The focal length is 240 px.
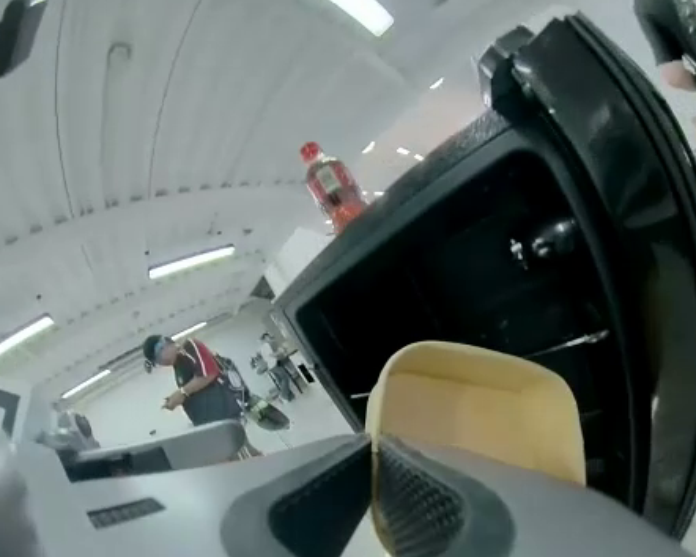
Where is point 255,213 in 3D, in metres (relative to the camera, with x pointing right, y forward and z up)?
(-1.269, 3.241, 0.916)

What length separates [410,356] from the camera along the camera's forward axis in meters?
0.128

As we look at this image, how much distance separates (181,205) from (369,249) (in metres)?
2.779

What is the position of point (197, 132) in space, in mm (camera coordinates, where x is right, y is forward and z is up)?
(-1226, 1698, 1210)

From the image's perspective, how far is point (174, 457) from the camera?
0.302 feet

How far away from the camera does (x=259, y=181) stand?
273.5 centimetres

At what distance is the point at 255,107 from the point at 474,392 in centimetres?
243.4

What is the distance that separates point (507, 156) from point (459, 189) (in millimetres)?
41

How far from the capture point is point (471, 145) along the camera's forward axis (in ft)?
0.465

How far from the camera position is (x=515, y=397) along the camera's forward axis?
0.131 m

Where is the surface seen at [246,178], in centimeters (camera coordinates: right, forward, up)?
(-113.3, 256.0, 112.9)

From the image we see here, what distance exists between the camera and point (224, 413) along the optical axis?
1339mm

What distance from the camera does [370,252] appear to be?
0.221 meters

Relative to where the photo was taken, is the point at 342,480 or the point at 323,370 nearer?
the point at 342,480

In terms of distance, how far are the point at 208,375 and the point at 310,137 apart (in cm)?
250.9

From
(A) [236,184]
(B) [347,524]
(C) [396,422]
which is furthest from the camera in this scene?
(A) [236,184]

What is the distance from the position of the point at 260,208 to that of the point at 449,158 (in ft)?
11.215

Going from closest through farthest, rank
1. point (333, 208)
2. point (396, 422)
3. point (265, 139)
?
1. point (396, 422)
2. point (333, 208)
3. point (265, 139)

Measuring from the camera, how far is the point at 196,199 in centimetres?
231.7

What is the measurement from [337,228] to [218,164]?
8.025ft

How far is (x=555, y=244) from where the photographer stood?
14.5 centimetres

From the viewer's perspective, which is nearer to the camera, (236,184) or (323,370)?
(323,370)

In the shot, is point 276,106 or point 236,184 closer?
point 276,106
